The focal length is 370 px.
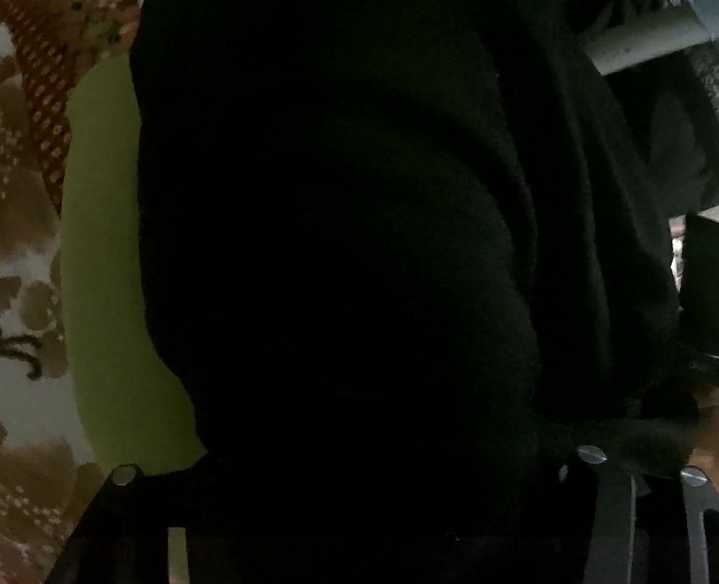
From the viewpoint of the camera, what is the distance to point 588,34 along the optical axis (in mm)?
288

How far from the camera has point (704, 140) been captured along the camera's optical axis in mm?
304

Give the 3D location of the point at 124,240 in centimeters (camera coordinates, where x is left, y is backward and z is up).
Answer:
(16.4, -21.8, 3.5)

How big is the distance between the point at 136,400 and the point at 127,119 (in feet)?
0.658

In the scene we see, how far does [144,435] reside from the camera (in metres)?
0.209

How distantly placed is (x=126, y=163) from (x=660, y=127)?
0.595m

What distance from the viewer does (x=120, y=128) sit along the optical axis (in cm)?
21.6

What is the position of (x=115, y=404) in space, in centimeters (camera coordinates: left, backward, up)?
(16.4, -19.9, -7.2)

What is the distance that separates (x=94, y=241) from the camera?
0.203 meters

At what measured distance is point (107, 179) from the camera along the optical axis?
8.32 inches

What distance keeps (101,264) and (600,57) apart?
20.38 inches

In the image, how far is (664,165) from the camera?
36.1 centimetres

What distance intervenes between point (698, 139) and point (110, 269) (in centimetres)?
65.3

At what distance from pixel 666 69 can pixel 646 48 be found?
4.06 inches

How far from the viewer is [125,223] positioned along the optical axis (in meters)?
0.220

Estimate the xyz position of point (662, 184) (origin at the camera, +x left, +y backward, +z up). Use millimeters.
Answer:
(-417, -376, 156)

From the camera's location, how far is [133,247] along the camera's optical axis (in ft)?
0.729
